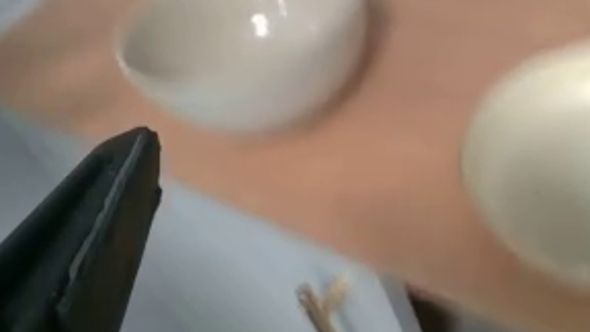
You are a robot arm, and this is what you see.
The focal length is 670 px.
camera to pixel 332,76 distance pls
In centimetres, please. 34.2 cm or so.
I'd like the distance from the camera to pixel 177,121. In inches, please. Pixel 177,121 sits about 16.3 in away.
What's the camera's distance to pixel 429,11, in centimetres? 42.0 cm.
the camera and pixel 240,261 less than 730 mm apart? Yep
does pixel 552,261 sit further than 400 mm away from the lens Nope
